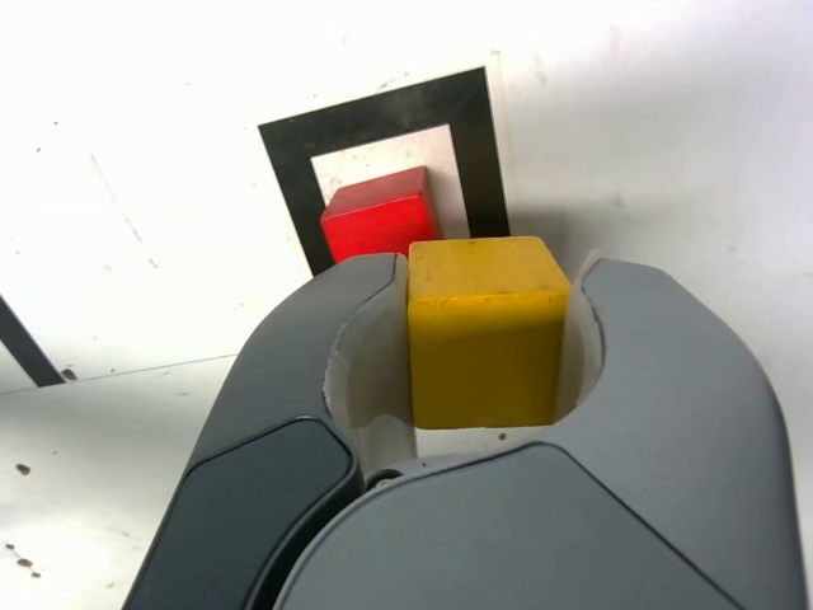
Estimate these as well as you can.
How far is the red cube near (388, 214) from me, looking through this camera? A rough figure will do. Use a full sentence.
Judging by eye, the red cube near (388, 214) is 0.19 m from the camera.
